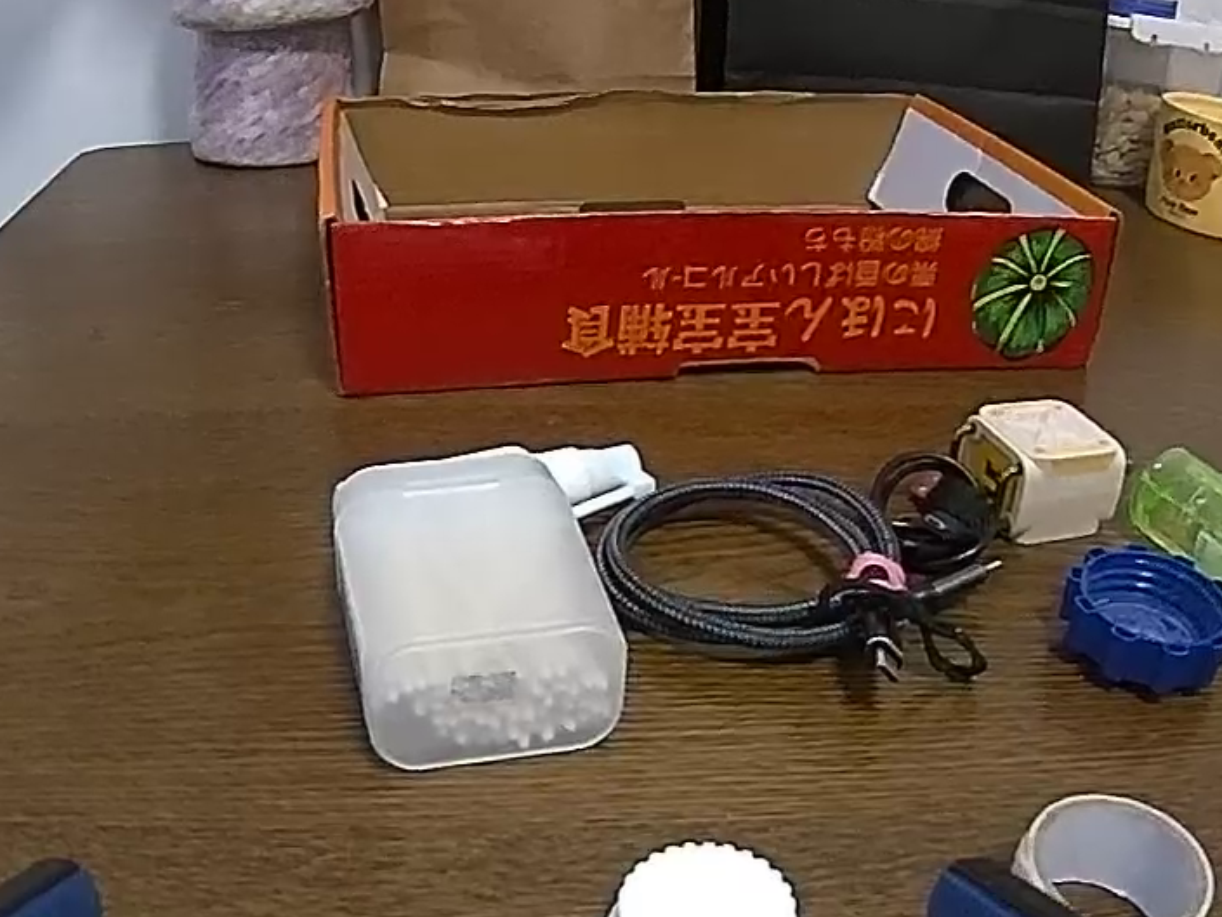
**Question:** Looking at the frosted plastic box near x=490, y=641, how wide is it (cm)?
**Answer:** 6.4 centimeters

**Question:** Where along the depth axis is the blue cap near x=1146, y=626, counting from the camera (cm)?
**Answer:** 35.0 centimeters

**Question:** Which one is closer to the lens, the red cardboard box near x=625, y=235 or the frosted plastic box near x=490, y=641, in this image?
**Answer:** the frosted plastic box

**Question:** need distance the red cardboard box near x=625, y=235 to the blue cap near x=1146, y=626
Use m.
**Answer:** 0.234 meters

